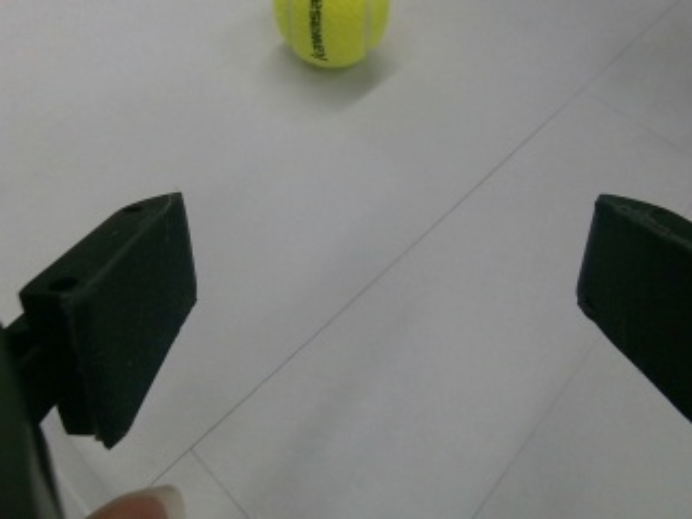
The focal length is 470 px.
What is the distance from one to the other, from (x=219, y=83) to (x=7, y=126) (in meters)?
0.110

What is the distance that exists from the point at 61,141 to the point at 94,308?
0.214 meters

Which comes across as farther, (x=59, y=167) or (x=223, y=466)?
(x=59, y=167)

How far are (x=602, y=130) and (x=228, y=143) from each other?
0.725 ft

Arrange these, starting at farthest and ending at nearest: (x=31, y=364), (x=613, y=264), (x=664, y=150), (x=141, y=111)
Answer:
(x=664, y=150)
(x=141, y=111)
(x=613, y=264)
(x=31, y=364)

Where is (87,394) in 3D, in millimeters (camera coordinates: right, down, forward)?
(-38, 20, 69)

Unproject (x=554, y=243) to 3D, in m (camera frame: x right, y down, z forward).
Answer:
(0.106, -0.008, 0.235)

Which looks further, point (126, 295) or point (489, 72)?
point (489, 72)

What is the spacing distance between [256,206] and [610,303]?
0.172 m

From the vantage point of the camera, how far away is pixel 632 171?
0.265 m

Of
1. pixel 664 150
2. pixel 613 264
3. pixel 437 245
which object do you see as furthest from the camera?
pixel 664 150

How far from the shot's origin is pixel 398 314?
20.7 centimetres

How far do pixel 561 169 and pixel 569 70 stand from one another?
0.093 m

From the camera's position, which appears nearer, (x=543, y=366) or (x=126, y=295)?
(x=126, y=295)

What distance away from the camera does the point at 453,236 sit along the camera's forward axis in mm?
231

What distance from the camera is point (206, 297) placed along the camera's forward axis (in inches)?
7.95

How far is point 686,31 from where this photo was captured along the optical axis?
0.346 metres

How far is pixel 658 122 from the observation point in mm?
290

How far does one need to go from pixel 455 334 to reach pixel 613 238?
123 millimetres

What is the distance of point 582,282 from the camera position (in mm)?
96

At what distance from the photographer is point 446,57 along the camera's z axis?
302 mm

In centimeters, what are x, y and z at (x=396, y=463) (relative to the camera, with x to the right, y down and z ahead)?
(1.9, 7.7, 17.6)

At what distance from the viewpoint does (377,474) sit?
173mm
